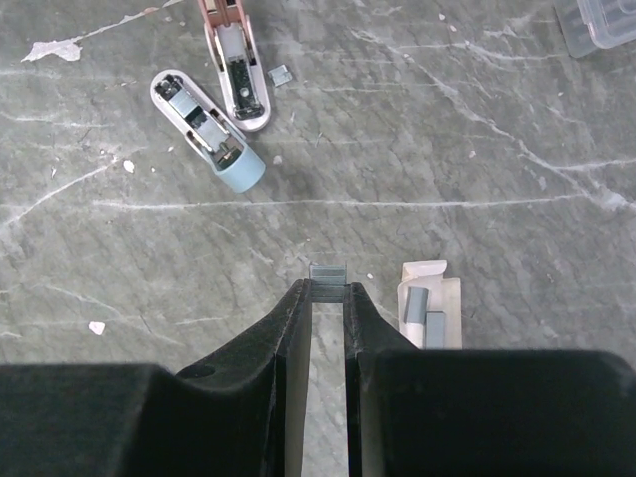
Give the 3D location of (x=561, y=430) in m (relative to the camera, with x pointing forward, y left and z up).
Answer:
(0.029, -0.017, -0.013)

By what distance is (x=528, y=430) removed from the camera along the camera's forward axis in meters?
0.029

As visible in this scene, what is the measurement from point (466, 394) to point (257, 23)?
0.296m

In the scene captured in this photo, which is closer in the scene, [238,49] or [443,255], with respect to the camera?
[238,49]

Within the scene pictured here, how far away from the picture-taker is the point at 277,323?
105mm

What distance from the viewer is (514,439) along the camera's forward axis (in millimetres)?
29

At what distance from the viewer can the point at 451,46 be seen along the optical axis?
0.285m

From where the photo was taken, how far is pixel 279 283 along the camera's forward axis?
29.3cm

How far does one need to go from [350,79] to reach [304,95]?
32mm

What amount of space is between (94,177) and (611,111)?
35.3cm

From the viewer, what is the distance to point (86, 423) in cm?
3.2

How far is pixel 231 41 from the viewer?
272 millimetres

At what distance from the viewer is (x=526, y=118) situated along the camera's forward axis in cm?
28.9

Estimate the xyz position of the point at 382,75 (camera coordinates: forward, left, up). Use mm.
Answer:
(285, -43, 108)

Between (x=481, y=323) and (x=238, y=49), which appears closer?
(x=238, y=49)

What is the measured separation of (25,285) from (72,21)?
0.557ft

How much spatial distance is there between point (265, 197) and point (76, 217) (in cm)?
12.1

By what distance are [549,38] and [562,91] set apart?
3.7cm

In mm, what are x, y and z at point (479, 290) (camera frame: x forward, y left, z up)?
(296, -113, -36)

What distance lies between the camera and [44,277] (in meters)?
0.289
